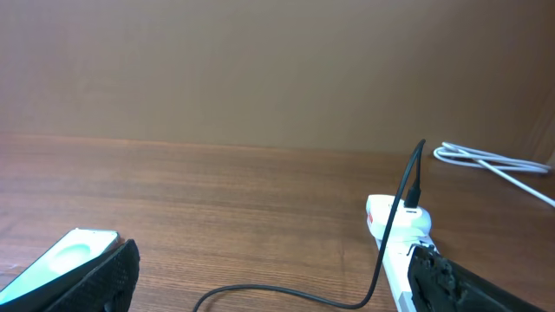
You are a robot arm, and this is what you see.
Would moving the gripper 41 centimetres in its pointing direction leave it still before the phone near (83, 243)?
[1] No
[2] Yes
[1]
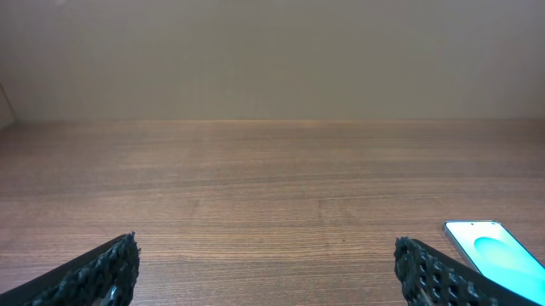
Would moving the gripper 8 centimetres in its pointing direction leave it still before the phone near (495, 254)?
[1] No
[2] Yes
[2]
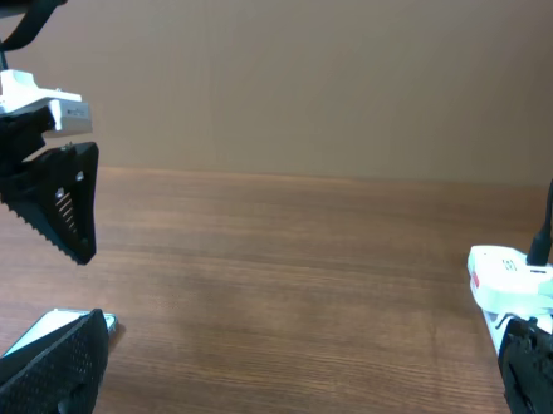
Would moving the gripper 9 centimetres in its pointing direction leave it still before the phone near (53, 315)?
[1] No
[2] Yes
[2]
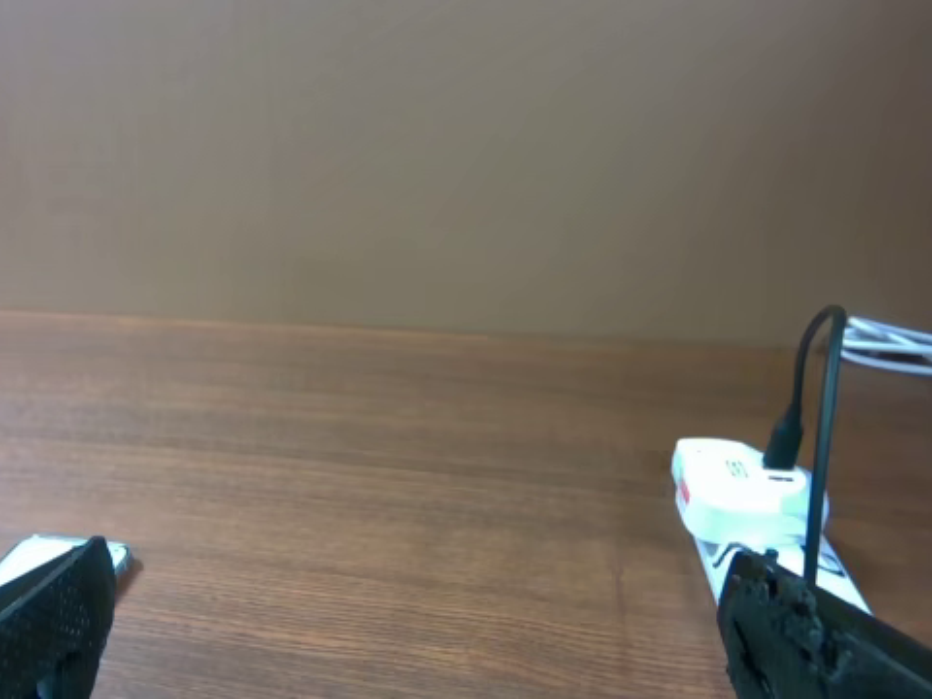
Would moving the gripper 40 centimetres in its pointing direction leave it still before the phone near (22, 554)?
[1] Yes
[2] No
[2]
